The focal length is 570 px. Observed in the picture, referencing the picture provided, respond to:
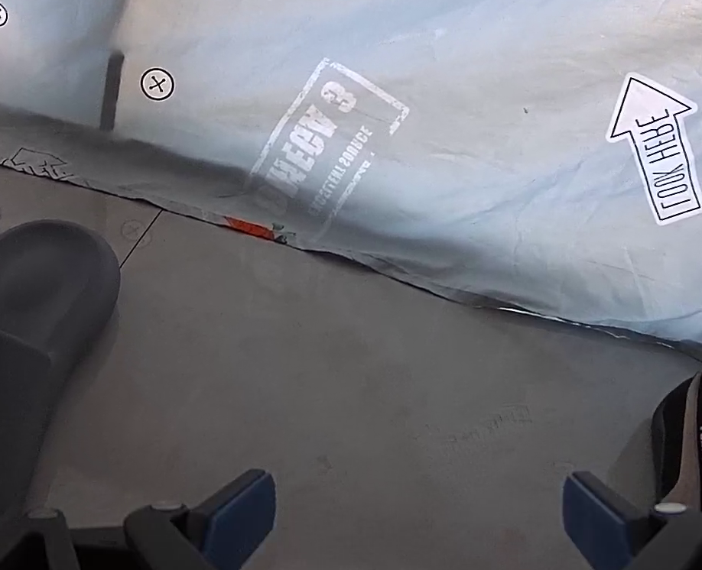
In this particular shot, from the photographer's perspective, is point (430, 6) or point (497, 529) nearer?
point (497, 529)

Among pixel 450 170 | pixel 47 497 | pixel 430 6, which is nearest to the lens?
pixel 47 497

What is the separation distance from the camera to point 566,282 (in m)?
0.48

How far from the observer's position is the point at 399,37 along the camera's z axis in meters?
0.40

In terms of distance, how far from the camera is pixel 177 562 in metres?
0.08

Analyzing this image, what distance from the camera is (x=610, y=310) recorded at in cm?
48.3

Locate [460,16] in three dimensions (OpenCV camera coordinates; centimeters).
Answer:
(7.4, -19.7, 38.0)

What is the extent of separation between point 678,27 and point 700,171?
0.12 m

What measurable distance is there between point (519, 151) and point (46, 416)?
371 millimetres

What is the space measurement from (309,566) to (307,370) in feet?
0.44

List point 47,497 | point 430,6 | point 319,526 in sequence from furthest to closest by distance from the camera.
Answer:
1. point 430,6
2. point 319,526
3. point 47,497

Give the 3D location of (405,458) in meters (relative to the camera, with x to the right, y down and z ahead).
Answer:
(0.031, 0.102, 0.326)

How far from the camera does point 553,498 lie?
1.085 ft

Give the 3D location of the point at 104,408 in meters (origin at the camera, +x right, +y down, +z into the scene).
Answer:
(-0.136, 0.064, 0.288)

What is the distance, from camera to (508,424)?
0.37m

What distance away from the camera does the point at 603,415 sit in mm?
411

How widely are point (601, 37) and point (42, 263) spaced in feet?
1.33

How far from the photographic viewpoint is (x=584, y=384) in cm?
43.3

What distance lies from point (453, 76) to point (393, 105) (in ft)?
0.17

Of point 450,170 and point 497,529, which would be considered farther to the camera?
point 450,170

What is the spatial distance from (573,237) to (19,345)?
0.41 m

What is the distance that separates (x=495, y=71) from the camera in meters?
0.40

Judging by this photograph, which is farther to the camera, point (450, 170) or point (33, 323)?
point (450, 170)
